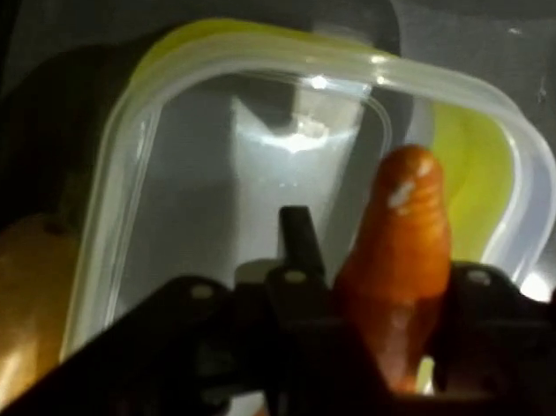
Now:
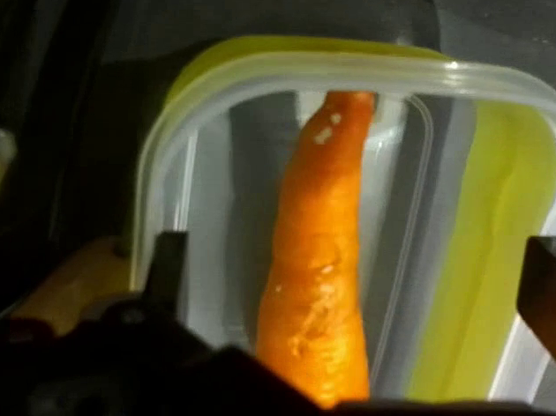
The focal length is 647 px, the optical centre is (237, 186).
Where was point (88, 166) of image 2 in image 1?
[3, 148]
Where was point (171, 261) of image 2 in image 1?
on the gripper
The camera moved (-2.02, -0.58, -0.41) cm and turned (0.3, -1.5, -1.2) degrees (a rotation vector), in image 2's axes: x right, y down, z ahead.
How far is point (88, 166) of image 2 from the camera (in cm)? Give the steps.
In image 1: (3, 148)
Lens distortion: small
With the camera's turn undone = (3, 148) rotated by (-0.3, 1.5, 1.2) degrees = (23, 147)
Disparity in x = 23 - 88 = -65 px
Pixels from centre = 23 - 237 = -214 px
Depth = (focal length × move right - pixels from centre × move ahead) / disparity = (647 × (-2.02) - (-214) × (-0.41)) / (-65) = (-1306.94 - 87.74) / (-65) = -1394.68 / (-65) = 21.5 cm
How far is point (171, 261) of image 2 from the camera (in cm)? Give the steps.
In image 1: it moves with the camera, so can't triangulate
Estimated depth ≈ 13.9 cm
